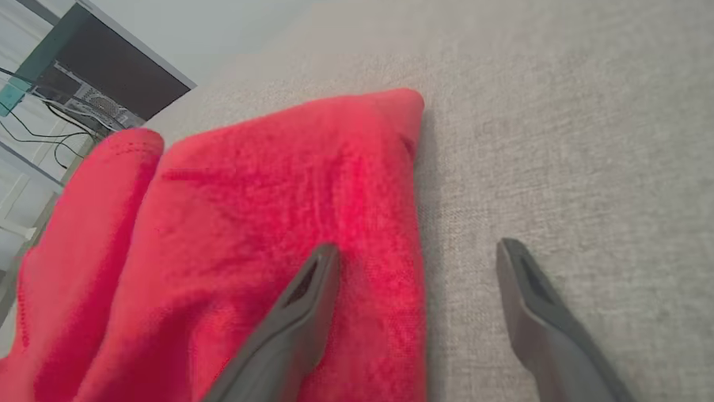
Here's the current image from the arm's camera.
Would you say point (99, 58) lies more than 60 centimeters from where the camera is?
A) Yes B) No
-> A
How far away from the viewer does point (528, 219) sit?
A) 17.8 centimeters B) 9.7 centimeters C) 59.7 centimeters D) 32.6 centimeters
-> B
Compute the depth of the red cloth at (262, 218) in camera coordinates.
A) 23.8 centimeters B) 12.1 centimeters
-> B
